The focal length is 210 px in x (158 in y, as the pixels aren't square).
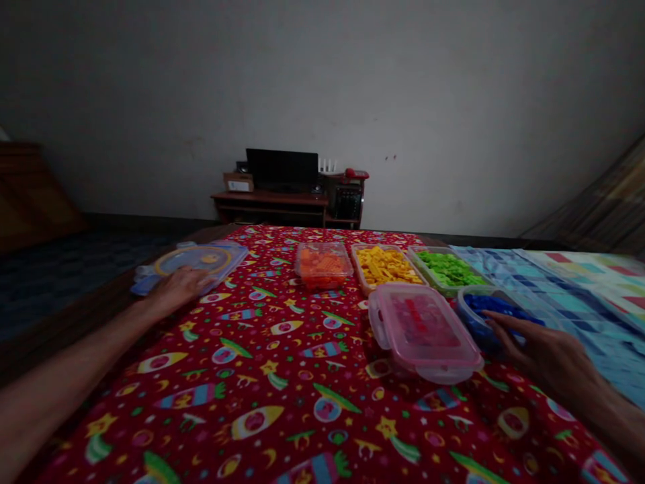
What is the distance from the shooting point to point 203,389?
278mm

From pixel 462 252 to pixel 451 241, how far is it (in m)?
1.027

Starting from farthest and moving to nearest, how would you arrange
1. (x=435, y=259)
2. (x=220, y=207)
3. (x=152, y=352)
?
(x=220, y=207) → (x=435, y=259) → (x=152, y=352)

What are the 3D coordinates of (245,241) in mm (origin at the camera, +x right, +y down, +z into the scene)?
(-241, 1, 694)

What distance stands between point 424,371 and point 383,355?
8.5 cm

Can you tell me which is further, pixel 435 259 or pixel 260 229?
pixel 260 229

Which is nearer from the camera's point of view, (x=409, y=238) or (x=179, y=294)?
(x=179, y=294)

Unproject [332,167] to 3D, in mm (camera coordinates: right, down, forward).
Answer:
(82, -765, 1684)

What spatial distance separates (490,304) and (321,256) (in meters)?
0.369

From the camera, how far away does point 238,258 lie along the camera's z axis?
21.86 inches

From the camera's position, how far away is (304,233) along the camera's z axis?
0.786m

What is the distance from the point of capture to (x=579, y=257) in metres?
1.236

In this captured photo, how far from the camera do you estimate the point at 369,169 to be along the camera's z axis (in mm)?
1688

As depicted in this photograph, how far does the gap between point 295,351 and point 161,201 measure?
75.13 inches

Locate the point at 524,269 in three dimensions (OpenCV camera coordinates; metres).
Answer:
(1.154, 0.209, 1.093)

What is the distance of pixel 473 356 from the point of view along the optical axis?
26.2cm

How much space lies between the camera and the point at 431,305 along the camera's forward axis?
341 millimetres

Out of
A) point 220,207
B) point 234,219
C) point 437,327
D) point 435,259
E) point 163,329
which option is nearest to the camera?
point 437,327

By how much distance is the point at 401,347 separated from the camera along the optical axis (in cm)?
26.7

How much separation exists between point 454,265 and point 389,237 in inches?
11.71

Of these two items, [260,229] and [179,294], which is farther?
[260,229]

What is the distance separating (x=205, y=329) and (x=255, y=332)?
0.275ft

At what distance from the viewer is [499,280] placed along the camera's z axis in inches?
38.03
